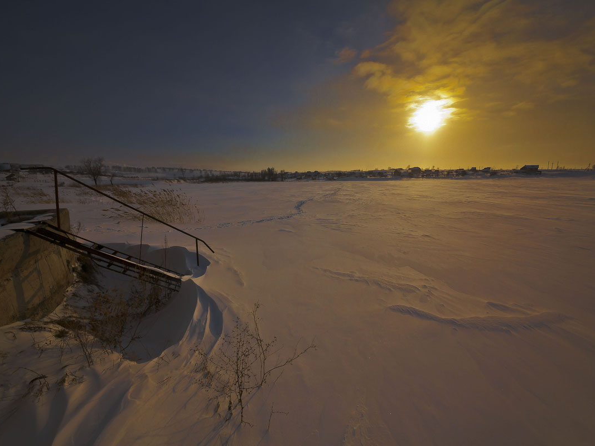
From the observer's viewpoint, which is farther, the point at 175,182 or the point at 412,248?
the point at 175,182

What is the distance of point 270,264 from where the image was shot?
5871mm

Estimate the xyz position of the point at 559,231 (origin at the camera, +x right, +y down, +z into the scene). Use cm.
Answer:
(972, 33, 813)

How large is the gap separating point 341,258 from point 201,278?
11.6ft

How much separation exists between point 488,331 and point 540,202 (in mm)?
18841

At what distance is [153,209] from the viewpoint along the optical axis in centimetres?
1100

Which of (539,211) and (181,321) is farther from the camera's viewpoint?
(539,211)

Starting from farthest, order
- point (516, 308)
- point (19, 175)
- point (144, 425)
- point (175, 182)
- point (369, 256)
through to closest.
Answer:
point (175, 182) > point (19, 175) > point (369, 256) > point (516, 308) > point (144, 425)

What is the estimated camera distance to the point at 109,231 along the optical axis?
26.1 feet

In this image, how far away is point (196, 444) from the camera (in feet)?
6.29

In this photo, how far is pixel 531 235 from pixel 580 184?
118 feet

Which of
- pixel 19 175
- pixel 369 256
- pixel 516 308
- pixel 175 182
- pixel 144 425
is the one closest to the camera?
pixel 144 425

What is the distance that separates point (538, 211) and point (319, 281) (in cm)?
1478

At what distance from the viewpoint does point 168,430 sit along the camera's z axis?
203cm

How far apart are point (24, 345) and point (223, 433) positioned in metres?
2.54

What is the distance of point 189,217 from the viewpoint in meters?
11.0

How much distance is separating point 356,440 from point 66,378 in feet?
9.32

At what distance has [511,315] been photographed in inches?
143

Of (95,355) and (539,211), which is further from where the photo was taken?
(539,211)

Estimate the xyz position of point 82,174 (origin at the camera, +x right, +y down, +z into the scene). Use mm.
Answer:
(-41576, -9375, 44686)

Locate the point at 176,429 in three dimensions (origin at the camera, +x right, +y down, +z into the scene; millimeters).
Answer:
(-1074, 1846, 2034)

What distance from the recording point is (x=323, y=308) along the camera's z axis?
4.02 metres

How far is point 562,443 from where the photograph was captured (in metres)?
1.95
